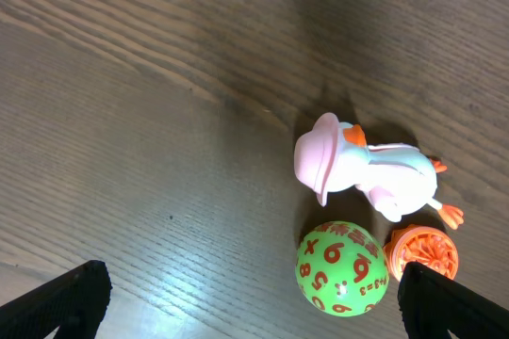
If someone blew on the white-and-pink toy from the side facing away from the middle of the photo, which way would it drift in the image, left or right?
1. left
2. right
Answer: 1
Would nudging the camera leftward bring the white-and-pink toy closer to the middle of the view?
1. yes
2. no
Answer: 2
